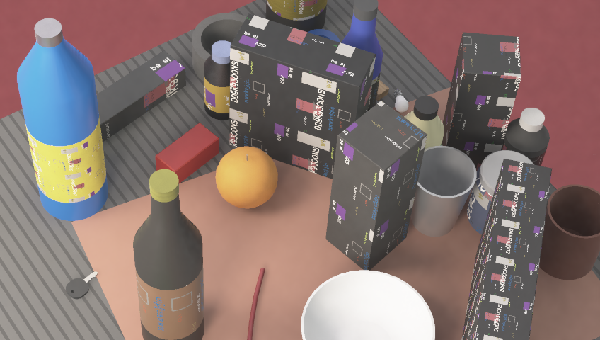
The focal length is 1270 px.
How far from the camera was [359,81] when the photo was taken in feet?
5.014

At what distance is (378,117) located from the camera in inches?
58.00

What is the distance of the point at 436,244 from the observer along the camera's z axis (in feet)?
5.345

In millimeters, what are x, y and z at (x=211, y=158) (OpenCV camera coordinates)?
(-119, -16, 1692)

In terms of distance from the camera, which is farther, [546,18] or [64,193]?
[546,18]

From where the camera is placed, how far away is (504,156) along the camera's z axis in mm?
1593

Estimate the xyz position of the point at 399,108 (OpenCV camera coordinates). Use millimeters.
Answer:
(137, -85, 1748)

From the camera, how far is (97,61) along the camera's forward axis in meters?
2.744

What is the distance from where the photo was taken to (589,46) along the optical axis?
2841mm

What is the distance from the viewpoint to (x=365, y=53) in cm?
155.6

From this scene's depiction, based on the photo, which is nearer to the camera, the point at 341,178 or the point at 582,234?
the point at 341,178

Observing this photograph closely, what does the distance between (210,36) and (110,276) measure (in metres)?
0.407

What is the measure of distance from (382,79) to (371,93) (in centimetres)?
13.6

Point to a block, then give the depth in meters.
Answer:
(189,152), 1.657 meters

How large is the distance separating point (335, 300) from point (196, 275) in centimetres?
21.8

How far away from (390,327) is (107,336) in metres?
0.343

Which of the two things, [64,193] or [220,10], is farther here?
[220,10]

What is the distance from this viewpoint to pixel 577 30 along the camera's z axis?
2870mm
